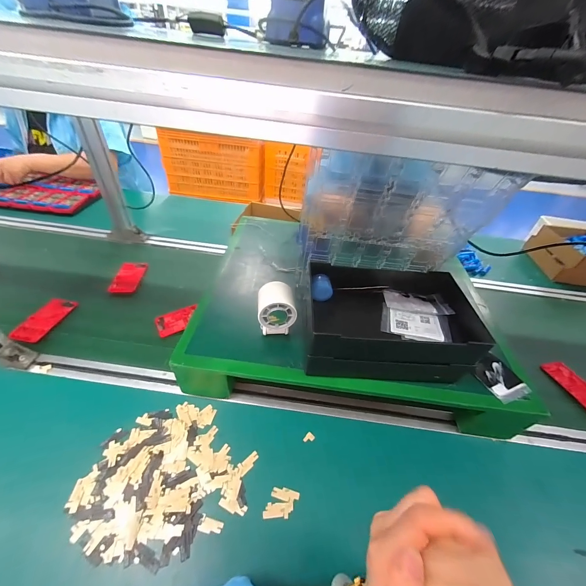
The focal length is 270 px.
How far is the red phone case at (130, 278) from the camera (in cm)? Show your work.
Opposite edges: (108, 292), (147, 264)
Real size ≈ 12.7 cm
Apparent size = √((147 - 108)² + (292 - 264)²) = 48 px
Distance = focal length × real size / apparent size = 270 × 12.7 / 48 = 71.4 cm
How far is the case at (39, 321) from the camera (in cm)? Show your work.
Opposite edges: (18, 342), (70, 300)
Real size ≈ 14.4 cm
Apparent size = √((70 - 18)² + (342 - 300)²) = 67 px
Distance = focal length × real size / apparent size = 270 × 14.4 / 67 = 58.0 cm
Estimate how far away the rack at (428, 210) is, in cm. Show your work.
Opposite edges: (308, 178), (508, 203)
Real size ≈ 30.7 cm
Apparent size = √((508 - 308)² + (203 - 178)²) = 202 px
Distance = focal length × real size / apparent size = 270 × 30.7 / 202 = 41.0 cm
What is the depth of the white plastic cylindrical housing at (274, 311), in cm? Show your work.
Opposite edges: (276, 281), (276, 334)
Real size ≈ 9.3 cm
Apparent size = 334 - 281 = 53 px
Distance = focal length × real size / apparent size = 270 × 9.3 / 53 = 47.4 cm
